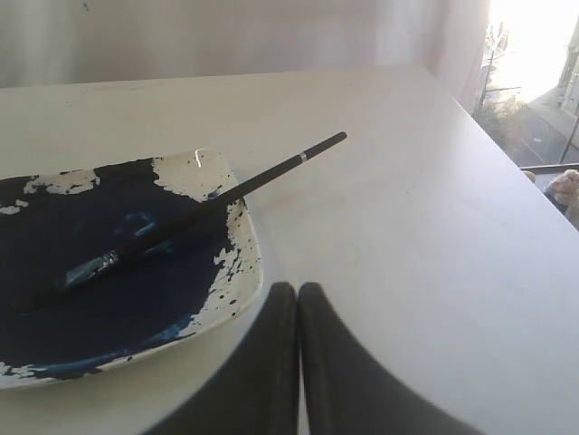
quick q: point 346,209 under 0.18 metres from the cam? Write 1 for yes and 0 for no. 0
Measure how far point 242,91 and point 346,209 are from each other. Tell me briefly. About 0.311 metres apart.
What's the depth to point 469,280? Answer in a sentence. That's 0.335 metres.
